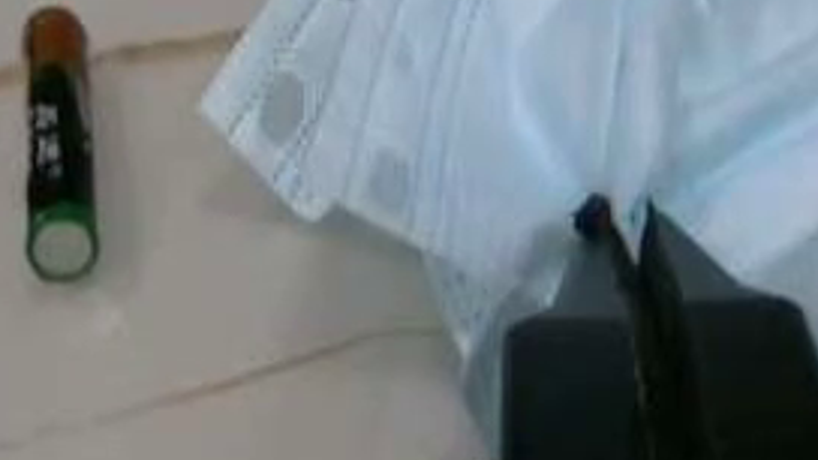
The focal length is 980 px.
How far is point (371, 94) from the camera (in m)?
0.141
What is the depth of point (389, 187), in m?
0.139
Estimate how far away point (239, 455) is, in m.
0.116
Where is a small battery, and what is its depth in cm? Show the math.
Position in the image: (58, 142)
Edges: (58, 7), (62, 280)
Apparent size = sqrt((62 - 58)^2 + (280 - 7)^2) = 273 px
True size ≈ 4.2 cm
Distance = focal length * true size / apparent size = 980 * 4.2 / 273 = 15.1 cm
